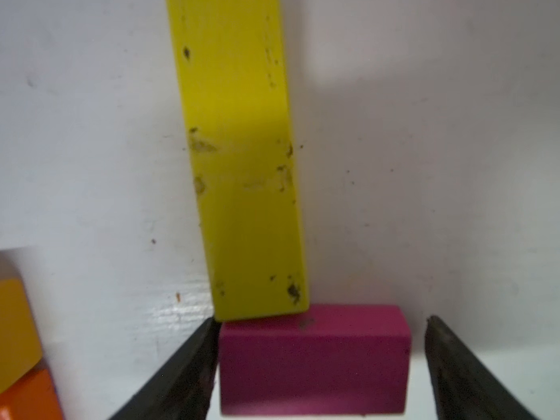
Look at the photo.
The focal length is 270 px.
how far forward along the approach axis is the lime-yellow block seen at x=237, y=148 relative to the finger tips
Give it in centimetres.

0.6 centimetres.

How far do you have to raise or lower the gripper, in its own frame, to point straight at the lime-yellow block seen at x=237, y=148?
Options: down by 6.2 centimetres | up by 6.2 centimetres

up by 6.2 centimetres

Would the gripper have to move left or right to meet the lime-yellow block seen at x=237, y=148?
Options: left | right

left

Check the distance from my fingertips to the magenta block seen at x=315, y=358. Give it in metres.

0.019 metres.

